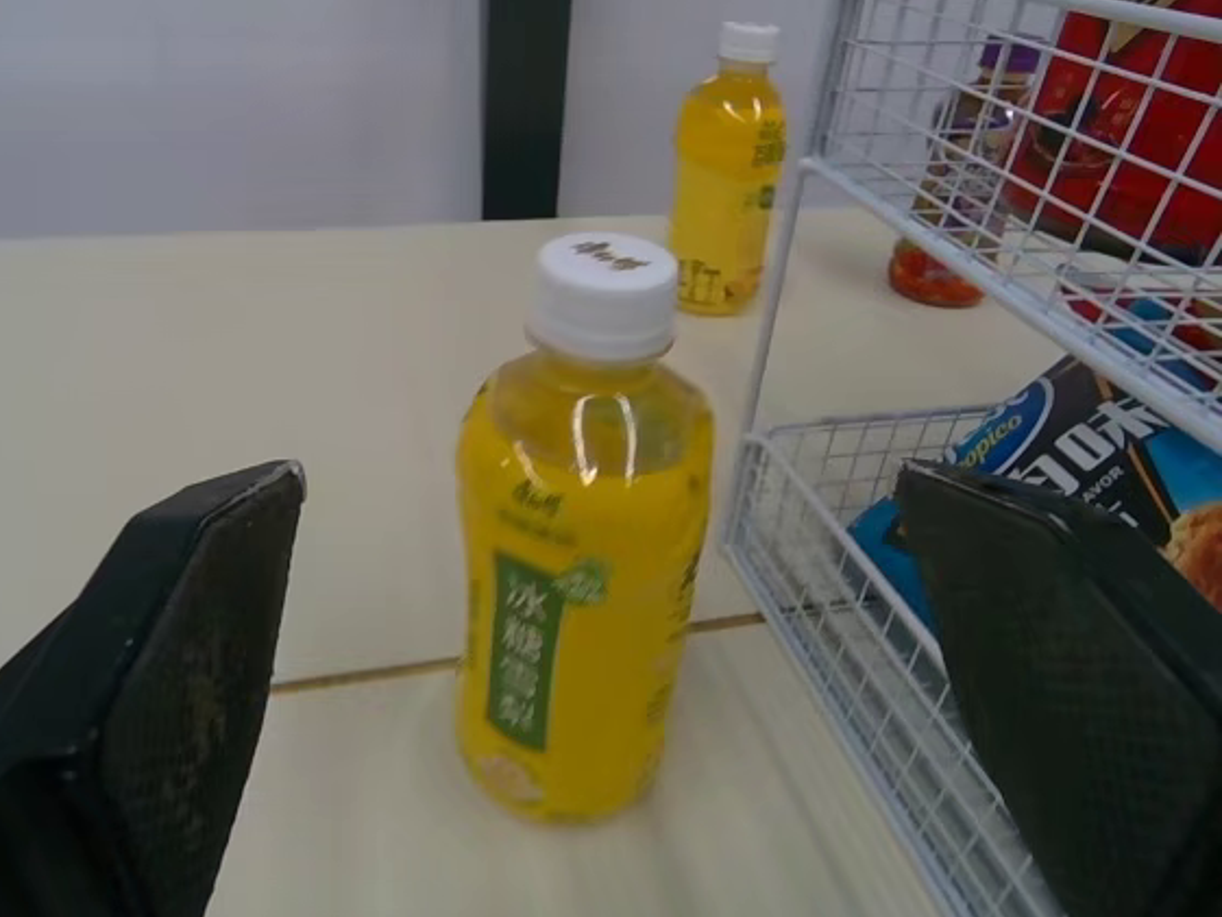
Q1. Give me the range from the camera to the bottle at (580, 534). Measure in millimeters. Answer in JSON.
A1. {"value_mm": 175}

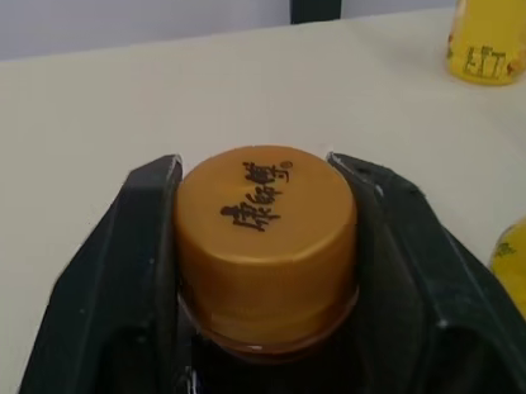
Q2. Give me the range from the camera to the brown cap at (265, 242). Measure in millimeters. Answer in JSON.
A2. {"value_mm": 73}

